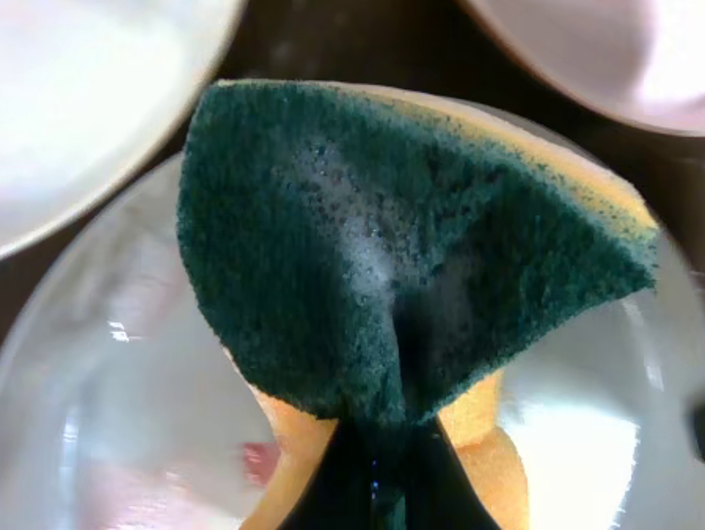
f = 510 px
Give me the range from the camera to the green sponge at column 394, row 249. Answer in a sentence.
The range from the camera to the green sponge at column 394, row 249 is 8.1 centimetres.

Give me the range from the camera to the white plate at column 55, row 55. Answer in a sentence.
The range from the camera to the white plate at column 55, row 55 is 11.8 centimetres.

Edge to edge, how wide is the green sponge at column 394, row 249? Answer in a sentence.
A grasp on the green sponge at column 394, row 249 requires a jaw opening of about 6.6 centimetres.

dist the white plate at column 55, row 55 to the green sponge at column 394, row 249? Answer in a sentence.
The straight-line distance between the white plate at column 55, row 55 and the green sponge at column 394, row 249 is 9.8 centimetres.

